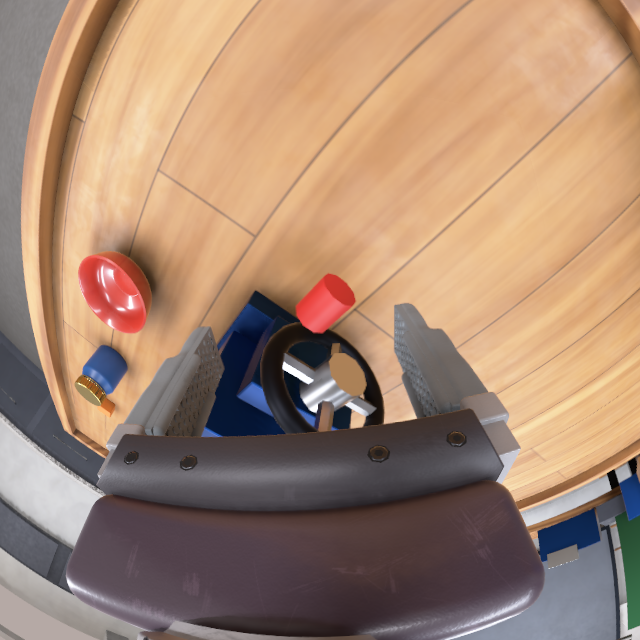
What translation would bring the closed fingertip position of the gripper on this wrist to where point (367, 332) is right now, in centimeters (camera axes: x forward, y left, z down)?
(15.8, -5.9, 0.4)

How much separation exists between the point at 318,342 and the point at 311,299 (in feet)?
0.290

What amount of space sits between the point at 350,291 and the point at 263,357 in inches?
2.92

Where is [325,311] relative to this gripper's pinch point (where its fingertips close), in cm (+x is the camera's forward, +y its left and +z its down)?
(0.9, -1.2, -1.4)

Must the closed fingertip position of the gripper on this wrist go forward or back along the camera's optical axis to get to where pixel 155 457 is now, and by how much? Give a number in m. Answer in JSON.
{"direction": "back", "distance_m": 0.094}

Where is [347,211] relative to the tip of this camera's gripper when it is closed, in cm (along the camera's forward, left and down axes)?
(8.1, -3.1, -10.0)

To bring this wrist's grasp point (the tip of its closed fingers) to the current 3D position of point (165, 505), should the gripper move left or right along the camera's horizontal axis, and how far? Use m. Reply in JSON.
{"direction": "left", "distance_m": 0.025}

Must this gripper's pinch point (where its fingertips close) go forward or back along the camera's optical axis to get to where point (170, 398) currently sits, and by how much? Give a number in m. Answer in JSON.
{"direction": "back", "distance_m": 0.056}

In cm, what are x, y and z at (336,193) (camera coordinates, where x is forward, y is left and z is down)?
(22.5, -1.3, -10.3)

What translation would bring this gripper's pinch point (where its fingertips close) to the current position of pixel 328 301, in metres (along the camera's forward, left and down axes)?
(0.004, -0.013, -0.020)

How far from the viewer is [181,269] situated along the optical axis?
0.294 metres

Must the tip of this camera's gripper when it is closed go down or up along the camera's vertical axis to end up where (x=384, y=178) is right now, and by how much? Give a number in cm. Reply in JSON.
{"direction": "up", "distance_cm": 12.2}

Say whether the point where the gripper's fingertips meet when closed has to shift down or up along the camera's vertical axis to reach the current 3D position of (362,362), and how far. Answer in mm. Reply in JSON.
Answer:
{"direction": "down", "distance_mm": 27}

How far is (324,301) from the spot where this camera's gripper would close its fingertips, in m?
0.023

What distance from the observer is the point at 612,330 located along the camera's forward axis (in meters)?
0.251

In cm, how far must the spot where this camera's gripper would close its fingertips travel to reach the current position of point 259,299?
15.0

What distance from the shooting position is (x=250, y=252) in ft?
0.888

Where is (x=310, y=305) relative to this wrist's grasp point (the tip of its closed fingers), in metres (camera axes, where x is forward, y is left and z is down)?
(0.012, -0.003, -0.018)

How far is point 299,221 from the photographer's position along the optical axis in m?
0.245

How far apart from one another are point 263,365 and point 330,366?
46 millimetres
